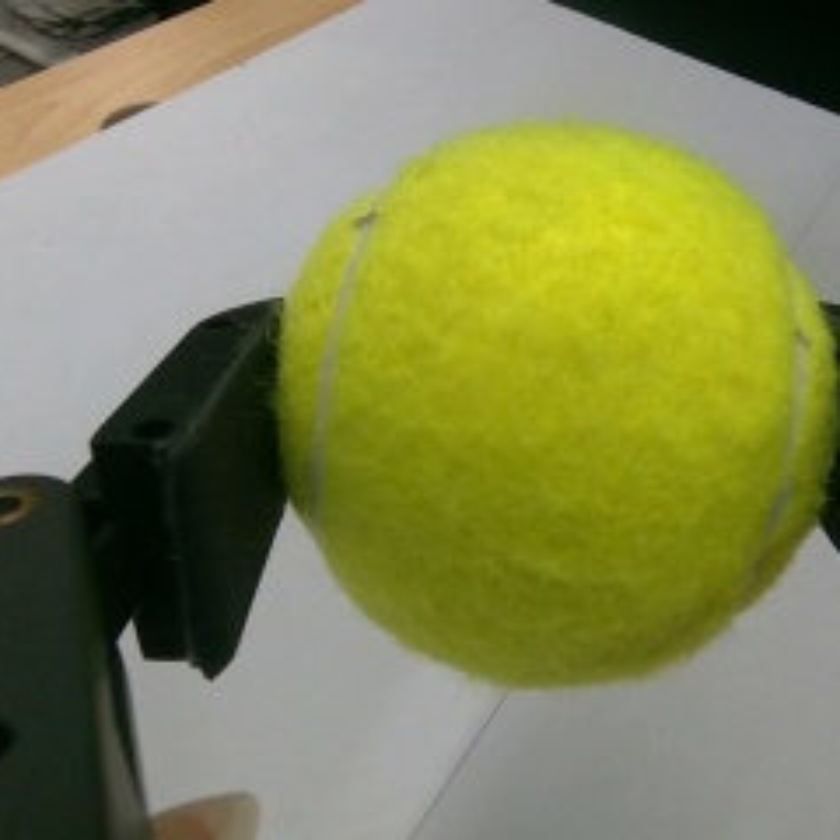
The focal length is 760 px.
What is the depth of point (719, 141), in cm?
42.0
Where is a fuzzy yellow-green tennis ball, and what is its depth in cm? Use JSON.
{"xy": [558, 407], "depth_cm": 5.9}
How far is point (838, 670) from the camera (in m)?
0.229
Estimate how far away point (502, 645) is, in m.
0.069
